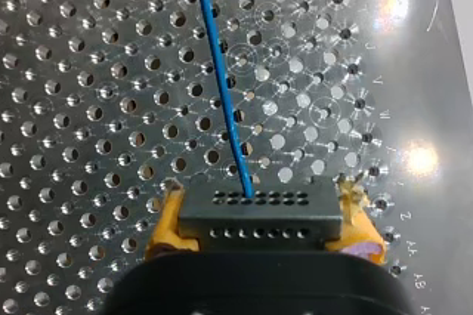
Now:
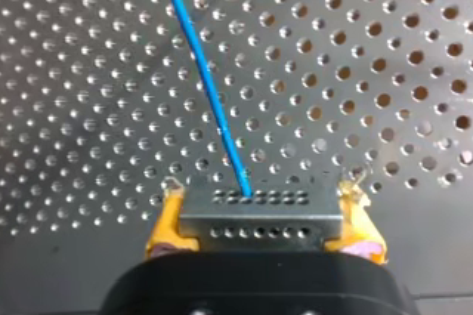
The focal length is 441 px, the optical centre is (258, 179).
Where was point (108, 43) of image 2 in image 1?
out of view
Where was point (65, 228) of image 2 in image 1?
out of view
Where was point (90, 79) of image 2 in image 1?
out of view
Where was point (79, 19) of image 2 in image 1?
out of view
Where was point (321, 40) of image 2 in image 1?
out of view
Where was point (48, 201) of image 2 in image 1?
out of view
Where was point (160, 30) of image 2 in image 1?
out of view
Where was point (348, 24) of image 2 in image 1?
out of view
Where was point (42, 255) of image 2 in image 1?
out of view
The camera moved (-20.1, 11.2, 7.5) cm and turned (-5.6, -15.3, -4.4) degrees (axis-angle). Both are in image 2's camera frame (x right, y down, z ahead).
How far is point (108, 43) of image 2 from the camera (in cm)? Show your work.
In image 1: out of view, so can't triangulate
Estimated depth ≈ 30.0 cm
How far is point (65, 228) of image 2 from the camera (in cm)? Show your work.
In image 1: out of view, so can't triangulate
Estimated depth ≈ 33.5 cm
